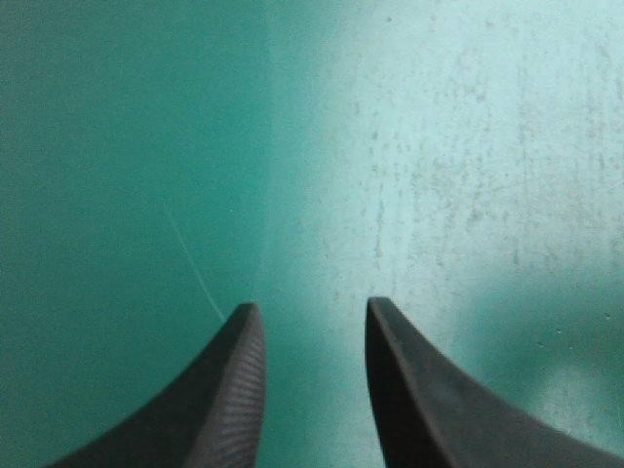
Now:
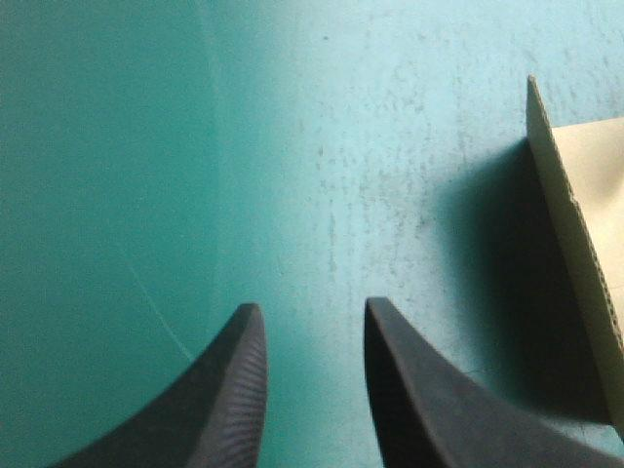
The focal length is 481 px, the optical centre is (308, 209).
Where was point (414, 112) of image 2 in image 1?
[475, 101]
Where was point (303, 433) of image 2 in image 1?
[338, 414]
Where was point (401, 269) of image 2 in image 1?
[448, 261]
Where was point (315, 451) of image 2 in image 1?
[349, 433]
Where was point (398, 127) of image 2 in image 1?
[456, 116]
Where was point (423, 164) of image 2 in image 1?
[480, 155]
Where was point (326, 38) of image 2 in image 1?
[389, 19]
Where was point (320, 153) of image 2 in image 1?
[374, 137]
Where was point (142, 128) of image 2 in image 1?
[199, 100]
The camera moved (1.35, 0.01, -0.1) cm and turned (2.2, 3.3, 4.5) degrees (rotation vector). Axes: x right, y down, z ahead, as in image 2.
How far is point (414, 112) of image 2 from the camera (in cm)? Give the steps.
Match in image 1: (475, 101)
Lens distortion: small
Without the rotation = (475, 101) rotated by (-2.2, -3.3, -4.5) degrees = (435, 111)
Shift in x = 435 − 414 = 21 px
Pixels from centre = 435 − 308 = 127 px
Depth = (focal length × move right − pixels from centre × move ahead) / shift = (481 × 1.35 − 127 × (-0.1)) / 21 = (649.35 − (-12.7)) / 21 = 662.05 / 21 = 31.5 cm
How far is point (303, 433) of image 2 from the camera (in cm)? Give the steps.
Match in image 1: (338, 414)
Lens distortion: small
Without the rotation = (338, 414) rotated by (-2.2, -3.3, -4.5) degrees = (328, 434)
Shift in x = 328 − 303 = 25 px
Pixels from centre = 328 − 308 = 20 px
Depth = (focal length × move right − pixels from centre × move ahead) / shift = (481 × 1.35 − 20 × (-0.1)) / 25 = (649.35 − (-2)) / 25 = 651.35 / 25 = 26.1 cm
